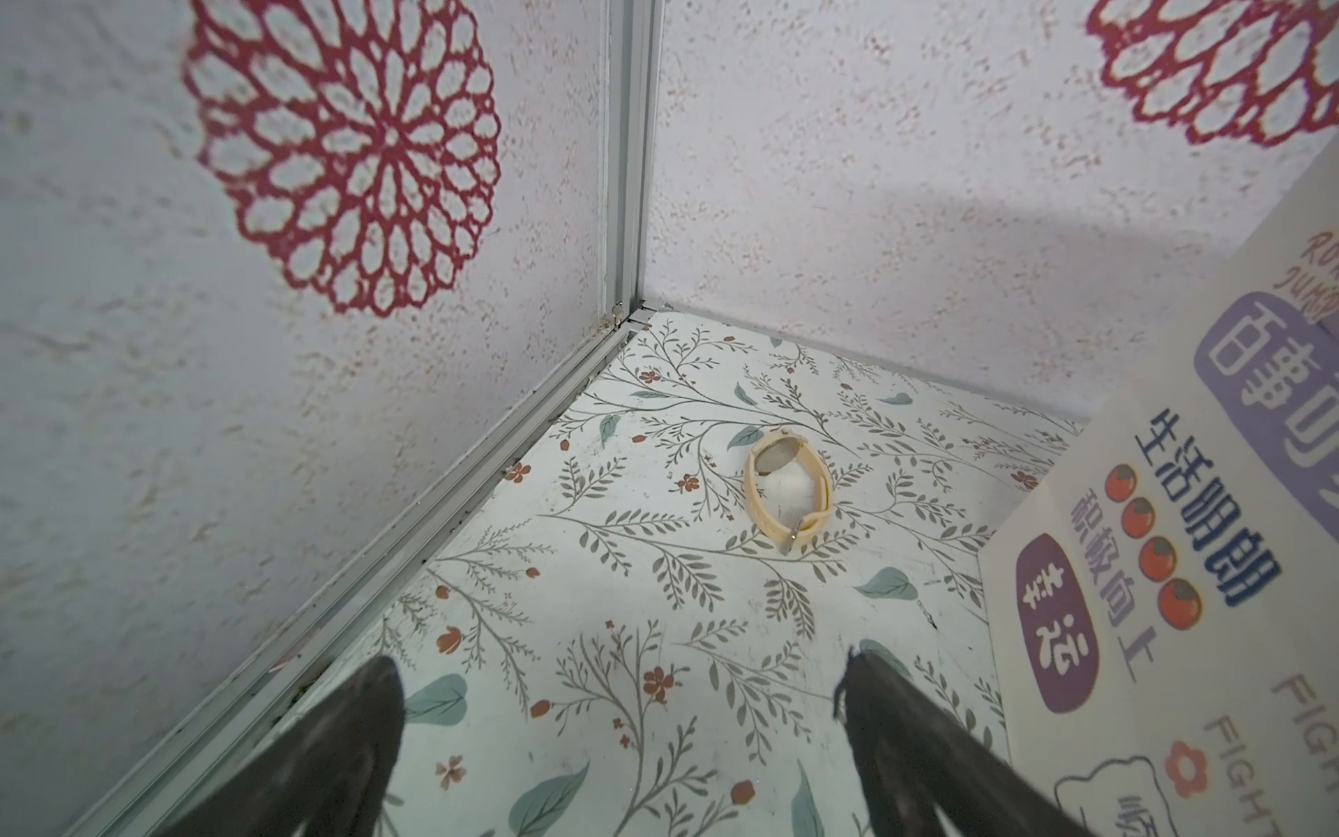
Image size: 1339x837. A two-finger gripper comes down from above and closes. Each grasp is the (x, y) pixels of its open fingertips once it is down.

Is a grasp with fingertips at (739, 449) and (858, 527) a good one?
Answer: Yes

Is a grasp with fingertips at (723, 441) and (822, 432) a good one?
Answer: No

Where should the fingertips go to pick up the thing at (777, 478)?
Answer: [[728, 507], [841, 496]]

